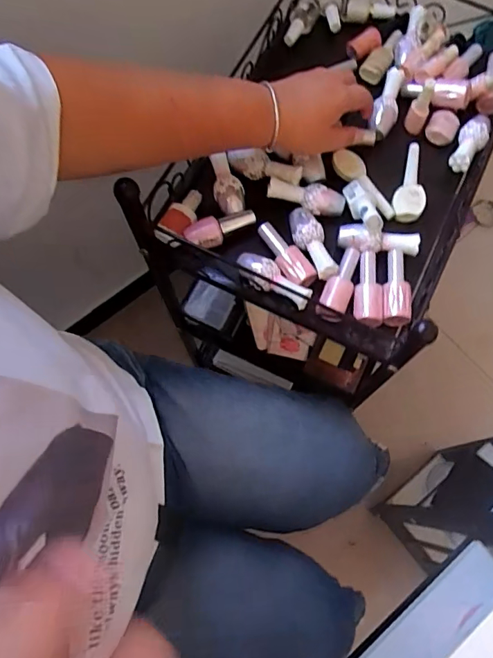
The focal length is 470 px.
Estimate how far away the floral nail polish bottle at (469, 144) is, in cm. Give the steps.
Edge pixels: (483, 115), (455, 173)
Actual span ≈ 8.0 cm
Span in pixels = sqrt((483 - 455)^2 + (173 - 115)^2) = 64 px
Distance = focal length * actual span / span in pixels = 470 * 8.0 / 64 = 58.8 cm
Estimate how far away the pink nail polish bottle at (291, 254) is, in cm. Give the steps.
Edge pixels: (259, 225), (311, 285)
Actual span ≈ 8.9 cm
Span in pixels = sqrt((311 - 259)^2 + (285 - 225)^2) = 79 px
Distance = focal length * actual span / span in pixels = 470 * 8.9 / 79 = 52.9 cm
